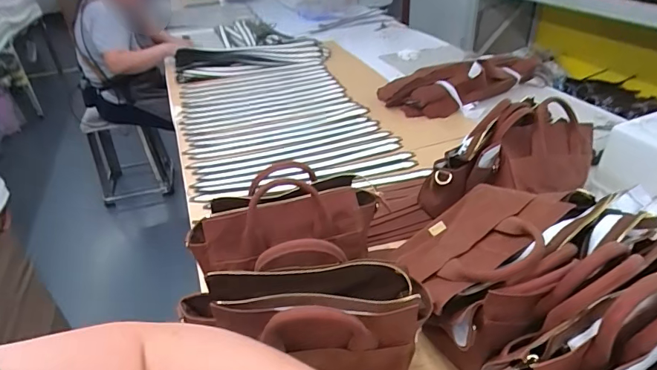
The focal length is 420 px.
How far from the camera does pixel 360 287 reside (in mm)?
528

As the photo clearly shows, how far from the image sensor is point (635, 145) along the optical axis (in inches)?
34.82

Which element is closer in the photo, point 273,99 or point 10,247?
point 10,247

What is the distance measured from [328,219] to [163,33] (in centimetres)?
141.3

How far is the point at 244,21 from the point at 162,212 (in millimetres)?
1061

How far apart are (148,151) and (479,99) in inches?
61.87

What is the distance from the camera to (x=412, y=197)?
95.0 cm

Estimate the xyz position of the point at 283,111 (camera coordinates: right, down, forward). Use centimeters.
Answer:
(-15.4, -25.3, 144.6)

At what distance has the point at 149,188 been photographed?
2.261 m

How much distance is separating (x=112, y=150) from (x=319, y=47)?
4.004 feet

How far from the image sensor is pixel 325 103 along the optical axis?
145.6cm

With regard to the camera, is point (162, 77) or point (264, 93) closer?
point (264, 93)

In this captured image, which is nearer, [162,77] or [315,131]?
[315,131]

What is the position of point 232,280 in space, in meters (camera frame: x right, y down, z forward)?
(-0.116, 0.116, 0.512)

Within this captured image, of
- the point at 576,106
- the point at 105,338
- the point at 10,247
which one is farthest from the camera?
the point at 576,106

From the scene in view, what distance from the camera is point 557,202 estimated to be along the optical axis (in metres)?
0.567

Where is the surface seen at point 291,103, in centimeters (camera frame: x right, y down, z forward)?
(-13.2, -29.2, 151.7)

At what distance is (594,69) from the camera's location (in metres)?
2.430

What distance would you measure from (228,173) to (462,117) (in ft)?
2.413

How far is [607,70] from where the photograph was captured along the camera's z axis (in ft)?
7.895

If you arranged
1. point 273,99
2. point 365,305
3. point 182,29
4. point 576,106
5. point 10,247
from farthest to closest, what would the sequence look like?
1. point 182,29
2. point 273,99
3. point 576,106
4. point 10,247
5. point 365,305

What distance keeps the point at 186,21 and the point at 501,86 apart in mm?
1512

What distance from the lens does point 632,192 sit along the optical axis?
0.664 meters
